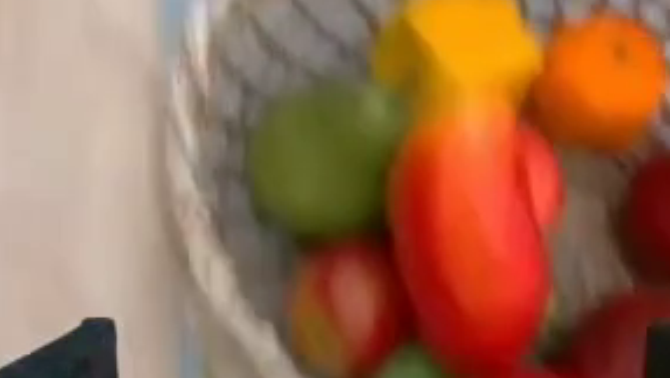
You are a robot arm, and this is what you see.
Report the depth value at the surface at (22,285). 34.4cm
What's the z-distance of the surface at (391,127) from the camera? 32.3cm
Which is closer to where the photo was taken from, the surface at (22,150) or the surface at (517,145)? the surface at (517,145)
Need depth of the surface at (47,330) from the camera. 34.0cm
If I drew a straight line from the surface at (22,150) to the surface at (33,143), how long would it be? 0.6cm
